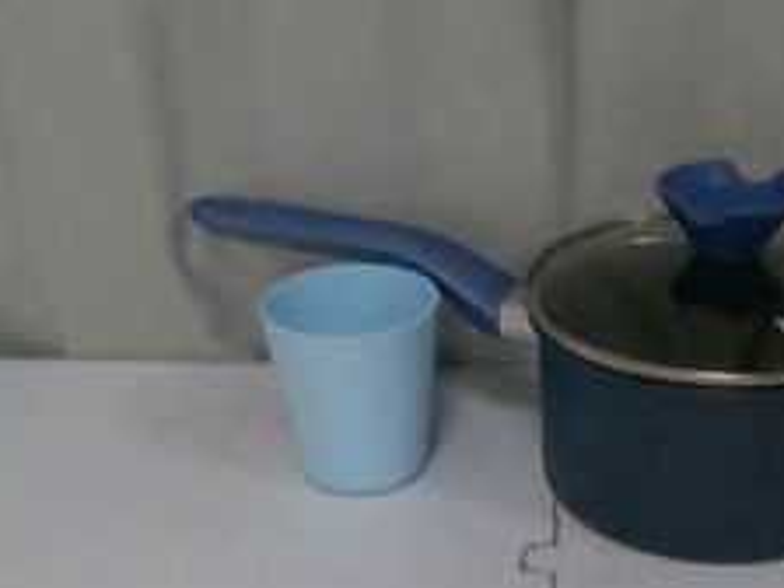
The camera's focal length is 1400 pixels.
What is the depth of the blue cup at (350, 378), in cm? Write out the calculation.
Physical span ≈ 10.3 cm
Endpoints: (350, 264), (350, 491)
Span in the image = 491 - 264 = 227 px
Distance = focal length × physical span / span in the image = 1400 × 10.3 / 227 = 63.5 cm
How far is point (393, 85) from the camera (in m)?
0.619
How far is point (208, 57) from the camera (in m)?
0.616
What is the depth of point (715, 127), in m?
0.630
